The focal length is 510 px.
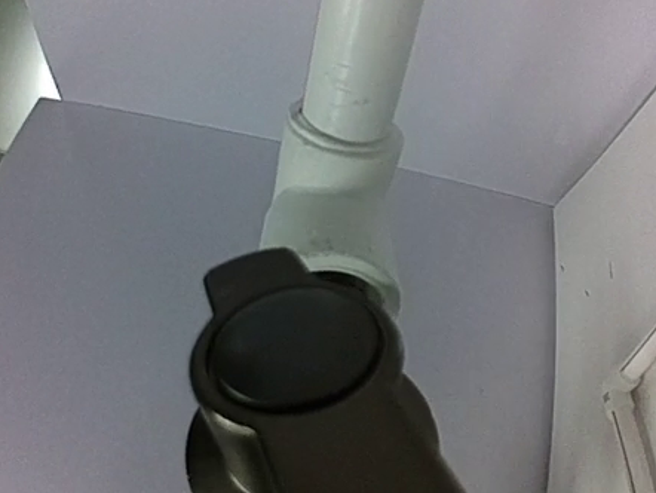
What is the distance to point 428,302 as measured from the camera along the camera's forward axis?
2.441 ft

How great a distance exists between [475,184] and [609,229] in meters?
0.268

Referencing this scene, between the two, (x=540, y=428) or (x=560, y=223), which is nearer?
(x=540, y=428)

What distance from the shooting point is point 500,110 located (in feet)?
2.225

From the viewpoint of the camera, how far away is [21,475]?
1.844ft

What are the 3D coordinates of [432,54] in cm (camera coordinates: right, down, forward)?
(13.5, -24.9, 62.0)

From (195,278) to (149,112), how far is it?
32.7 centimetres

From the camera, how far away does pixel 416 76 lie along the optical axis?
661 millimetres

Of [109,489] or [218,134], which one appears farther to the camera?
[218,134]

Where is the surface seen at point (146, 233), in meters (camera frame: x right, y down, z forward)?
(-0.276, -0.018, 0.743)

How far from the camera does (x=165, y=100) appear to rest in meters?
0.805

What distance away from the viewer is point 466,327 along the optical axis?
73.1cm

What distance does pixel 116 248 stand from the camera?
0.727 metres

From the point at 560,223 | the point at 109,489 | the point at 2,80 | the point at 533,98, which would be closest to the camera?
the point at 109,489

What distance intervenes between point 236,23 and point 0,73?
681 mm

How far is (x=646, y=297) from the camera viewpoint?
0.511 metres

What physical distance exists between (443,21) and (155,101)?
1.632ft

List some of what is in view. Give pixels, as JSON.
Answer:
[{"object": "water faucet", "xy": [302, 364]}]
